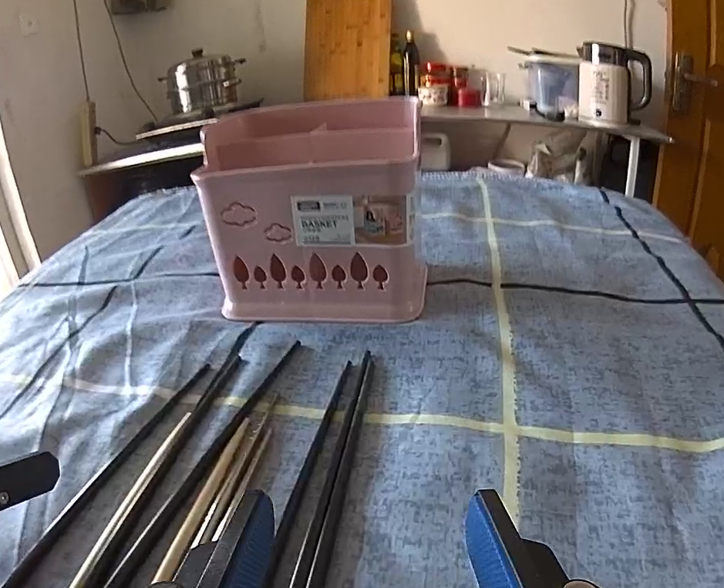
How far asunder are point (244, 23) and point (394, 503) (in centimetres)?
187.0

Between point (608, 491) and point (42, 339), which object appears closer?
point (608, 491)

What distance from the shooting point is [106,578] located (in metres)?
0.156

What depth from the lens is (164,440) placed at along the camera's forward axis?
0.762 ft

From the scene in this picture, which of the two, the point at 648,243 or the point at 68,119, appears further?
the point at 68,119

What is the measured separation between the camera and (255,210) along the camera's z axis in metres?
0.303

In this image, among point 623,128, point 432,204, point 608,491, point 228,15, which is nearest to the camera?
point 608,491

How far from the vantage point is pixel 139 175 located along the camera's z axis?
5.116 ft

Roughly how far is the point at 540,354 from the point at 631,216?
1.123 ft

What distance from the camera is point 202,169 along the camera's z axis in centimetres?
31.7

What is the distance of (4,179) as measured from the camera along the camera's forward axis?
1172 mm

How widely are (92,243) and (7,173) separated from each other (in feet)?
3.379

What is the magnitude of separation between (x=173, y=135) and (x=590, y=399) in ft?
4.847

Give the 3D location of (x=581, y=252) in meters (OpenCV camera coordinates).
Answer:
(0.200, -0.045, 0.404)

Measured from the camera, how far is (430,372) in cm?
26.5

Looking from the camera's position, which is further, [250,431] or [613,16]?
[613,16]

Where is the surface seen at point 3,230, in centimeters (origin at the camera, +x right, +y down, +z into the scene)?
(-115.7, -26.9, 122.1)

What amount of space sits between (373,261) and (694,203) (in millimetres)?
1398

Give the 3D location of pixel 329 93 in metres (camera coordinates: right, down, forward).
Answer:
(-0.114, -0.726, 1.600)

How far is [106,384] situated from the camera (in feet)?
0.921

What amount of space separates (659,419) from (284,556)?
20.2cm

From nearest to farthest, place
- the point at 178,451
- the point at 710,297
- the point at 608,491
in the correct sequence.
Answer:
1. the point at 608,491
2. the point at 178,451
3. the point at 710,297

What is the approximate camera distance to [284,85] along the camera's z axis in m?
1.680
